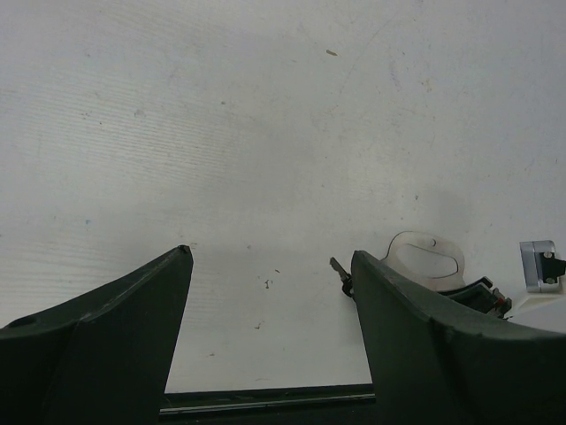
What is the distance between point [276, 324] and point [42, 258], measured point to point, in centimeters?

about 21.2 centimeters

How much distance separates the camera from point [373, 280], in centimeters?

about 11.0 centimeters

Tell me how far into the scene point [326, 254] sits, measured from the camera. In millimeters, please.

about 364 millimeters

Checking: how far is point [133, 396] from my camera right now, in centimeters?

about 9.4 centimeters

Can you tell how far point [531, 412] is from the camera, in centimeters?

about 4.6 centimeters

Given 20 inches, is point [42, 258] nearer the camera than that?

yep

